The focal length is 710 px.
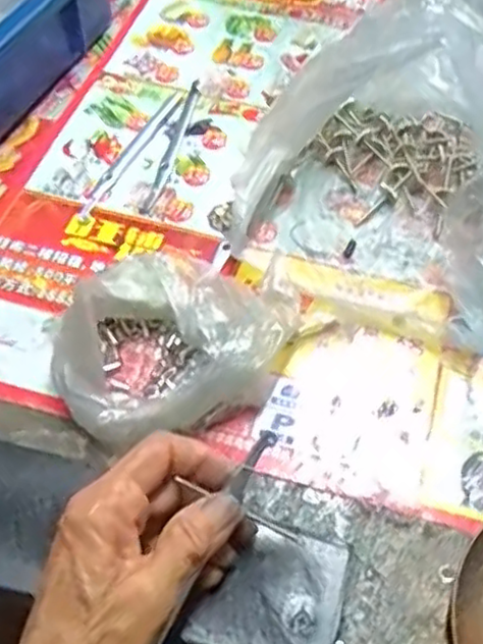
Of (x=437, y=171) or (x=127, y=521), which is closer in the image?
(x=127, y=521)

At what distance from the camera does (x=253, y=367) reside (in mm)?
354

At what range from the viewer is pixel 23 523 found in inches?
13.71

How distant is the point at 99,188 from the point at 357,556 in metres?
0.277

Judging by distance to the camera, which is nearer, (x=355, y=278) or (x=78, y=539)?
(x=78, y=539)

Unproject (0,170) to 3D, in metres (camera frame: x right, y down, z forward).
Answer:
(-0.159, -0.102, 0.482)

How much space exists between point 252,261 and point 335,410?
0.350 feet

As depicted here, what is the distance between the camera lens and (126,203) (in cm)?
46.0

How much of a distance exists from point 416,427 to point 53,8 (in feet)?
1.149

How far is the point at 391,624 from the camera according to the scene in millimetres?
327

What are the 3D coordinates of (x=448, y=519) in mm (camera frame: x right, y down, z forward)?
(103, 96, 349)

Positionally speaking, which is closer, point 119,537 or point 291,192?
point 119,537

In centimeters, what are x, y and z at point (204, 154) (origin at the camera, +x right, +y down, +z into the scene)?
(-2.5, -11.5, 48.1)

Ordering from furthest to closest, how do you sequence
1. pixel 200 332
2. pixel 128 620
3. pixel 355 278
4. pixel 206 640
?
pixel 355 278 → pixel 200 332 → pixel 206 640 → pixel 128 620

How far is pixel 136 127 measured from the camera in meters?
0.497

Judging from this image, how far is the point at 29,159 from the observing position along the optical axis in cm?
48.3

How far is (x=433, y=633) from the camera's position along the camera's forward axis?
32.4 cm

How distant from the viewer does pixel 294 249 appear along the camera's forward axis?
431mm

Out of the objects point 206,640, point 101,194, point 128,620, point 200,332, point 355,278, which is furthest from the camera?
point 101,194

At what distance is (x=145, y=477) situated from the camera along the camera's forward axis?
295mm

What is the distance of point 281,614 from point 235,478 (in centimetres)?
6.3

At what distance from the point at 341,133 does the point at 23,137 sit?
0.219 meters

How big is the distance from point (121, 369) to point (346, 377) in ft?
0.404
